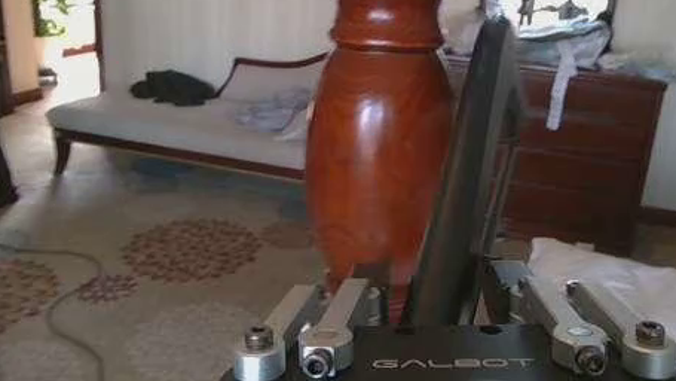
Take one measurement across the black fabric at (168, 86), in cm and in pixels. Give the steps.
Real span ≈ 44.0 cm
Endpoints: (140, 81), (214, 95)
Span in the image = √((214 − 140)² + (95 − 81)²) = 75 px
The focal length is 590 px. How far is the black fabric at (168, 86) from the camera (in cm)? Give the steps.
Depth = focal length × real span ÷ span in the image = 590 × 44.0 ÷ 75 = 346.1 cm
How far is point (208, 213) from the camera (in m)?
2.899
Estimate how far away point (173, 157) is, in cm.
299.3
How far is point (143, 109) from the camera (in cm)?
315.8
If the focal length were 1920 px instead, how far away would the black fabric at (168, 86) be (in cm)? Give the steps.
Depth = focal length × real span ÷ span in the image = 1920 × 44.0 ÷ 75 = 1126.4 cm
